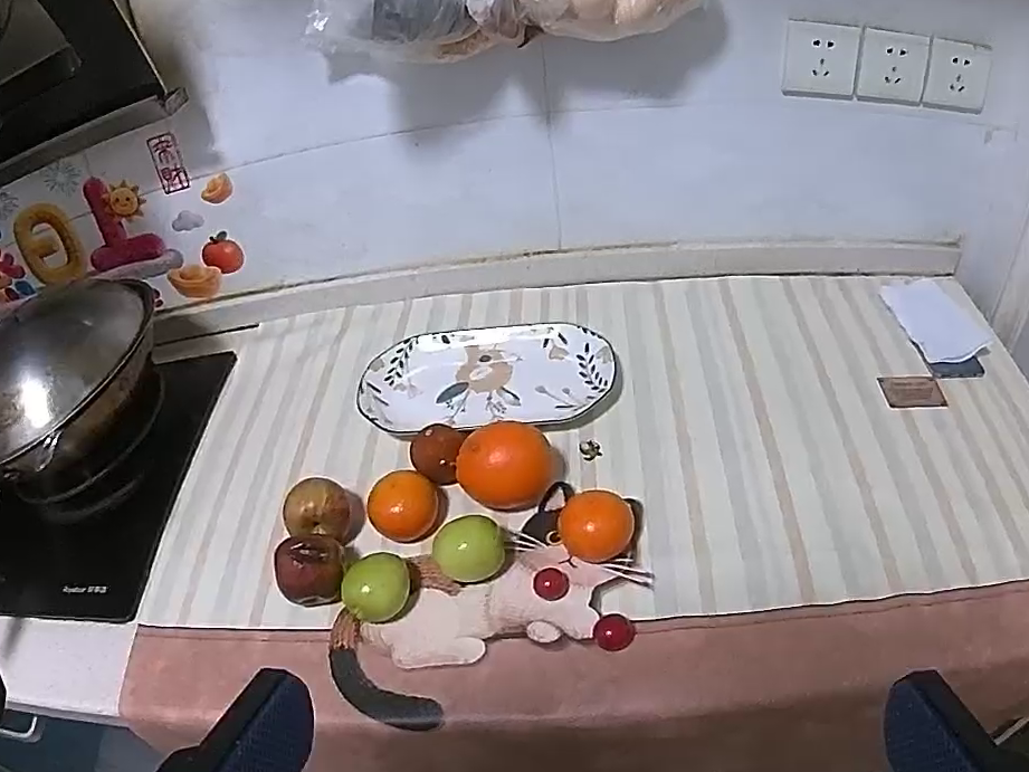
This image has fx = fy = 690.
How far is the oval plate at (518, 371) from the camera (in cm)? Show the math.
Real span ≈ 28.1 cm
Edges: (358, 385), (616, 370)
Span in pixels = √((616 − 358)² + (385 − 370)²) = 258 px
Depth = focal length × real span / span in pixels = 690 × 28.1 / 258 = 75.2 cm
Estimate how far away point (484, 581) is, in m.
0.580
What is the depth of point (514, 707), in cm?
50.6
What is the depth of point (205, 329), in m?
0.850
